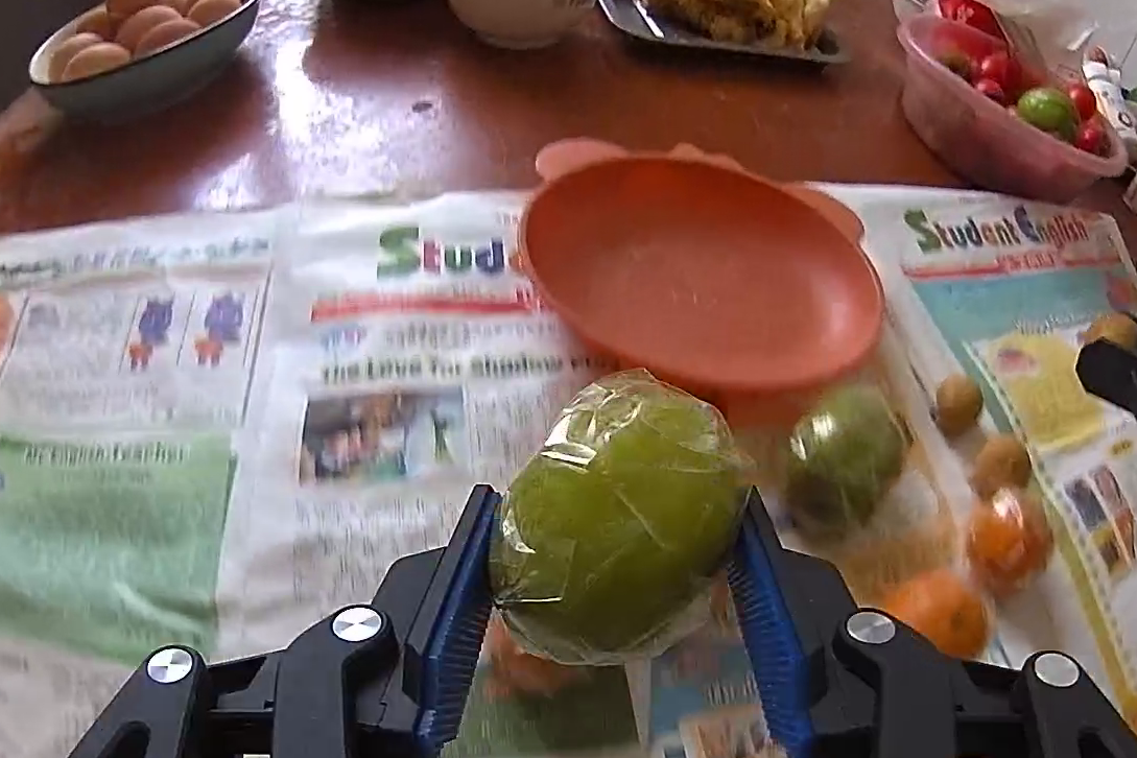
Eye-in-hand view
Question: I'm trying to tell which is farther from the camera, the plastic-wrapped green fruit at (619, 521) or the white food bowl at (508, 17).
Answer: The white food bowl.

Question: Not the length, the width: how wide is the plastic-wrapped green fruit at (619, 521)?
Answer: Approx. 3.7cm.

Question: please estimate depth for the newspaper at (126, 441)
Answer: Approx. 19.1cm.

